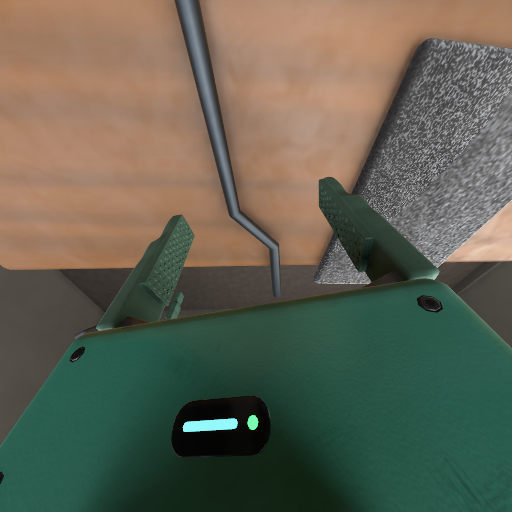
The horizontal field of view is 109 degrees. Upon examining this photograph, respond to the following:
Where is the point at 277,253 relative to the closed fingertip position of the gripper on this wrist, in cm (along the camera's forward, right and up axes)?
(11.9, 3.6, -3.2)

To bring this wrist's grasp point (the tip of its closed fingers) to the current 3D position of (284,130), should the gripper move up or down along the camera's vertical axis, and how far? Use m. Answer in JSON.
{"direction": "up", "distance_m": 0.084}

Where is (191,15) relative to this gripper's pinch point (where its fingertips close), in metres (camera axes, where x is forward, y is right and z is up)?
(-0.027, -0.037, 0.117)

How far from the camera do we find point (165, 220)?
0.23m

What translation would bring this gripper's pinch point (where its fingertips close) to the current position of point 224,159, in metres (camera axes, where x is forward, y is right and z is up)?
(0.031, -0.026, 0.057)

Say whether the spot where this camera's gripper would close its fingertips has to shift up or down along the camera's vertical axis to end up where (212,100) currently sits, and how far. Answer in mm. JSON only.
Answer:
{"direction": "up", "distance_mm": 88}

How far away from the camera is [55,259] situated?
0.887ft

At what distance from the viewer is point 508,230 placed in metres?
0.27

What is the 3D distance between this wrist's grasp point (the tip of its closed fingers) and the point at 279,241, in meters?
0.13

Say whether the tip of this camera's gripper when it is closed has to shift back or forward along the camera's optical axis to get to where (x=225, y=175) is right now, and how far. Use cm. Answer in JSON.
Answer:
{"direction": "forward", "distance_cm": 4.0}

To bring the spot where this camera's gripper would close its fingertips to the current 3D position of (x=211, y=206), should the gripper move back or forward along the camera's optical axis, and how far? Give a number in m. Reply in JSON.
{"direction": "forward", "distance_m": 0.080}

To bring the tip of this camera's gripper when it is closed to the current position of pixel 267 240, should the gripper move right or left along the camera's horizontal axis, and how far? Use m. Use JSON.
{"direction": "right", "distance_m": 0.020}

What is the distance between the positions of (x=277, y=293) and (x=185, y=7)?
319 mm

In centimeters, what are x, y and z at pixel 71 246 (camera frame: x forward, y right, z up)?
(25.5, -26.1, 1.3)

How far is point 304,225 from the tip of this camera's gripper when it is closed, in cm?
12.6

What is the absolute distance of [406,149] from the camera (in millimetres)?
174

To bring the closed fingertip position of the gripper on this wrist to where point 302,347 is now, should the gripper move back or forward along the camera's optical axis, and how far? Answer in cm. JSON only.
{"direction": "back", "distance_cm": 10.2}

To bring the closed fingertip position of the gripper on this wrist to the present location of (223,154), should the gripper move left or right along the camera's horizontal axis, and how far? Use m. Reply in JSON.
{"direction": "left", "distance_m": 0.026}
